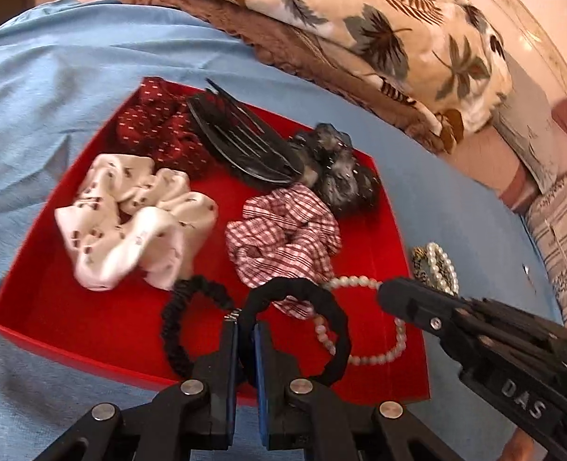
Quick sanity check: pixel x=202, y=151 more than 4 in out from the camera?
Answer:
Yes.
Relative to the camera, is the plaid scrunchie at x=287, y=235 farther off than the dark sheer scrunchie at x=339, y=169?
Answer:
No.
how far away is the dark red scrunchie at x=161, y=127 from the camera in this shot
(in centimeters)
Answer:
~18 cm.
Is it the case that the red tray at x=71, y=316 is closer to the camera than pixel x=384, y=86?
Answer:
Yes.
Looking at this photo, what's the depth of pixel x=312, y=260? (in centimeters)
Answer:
~16 cm.
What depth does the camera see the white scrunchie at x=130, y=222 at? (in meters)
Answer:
~0.13 m.
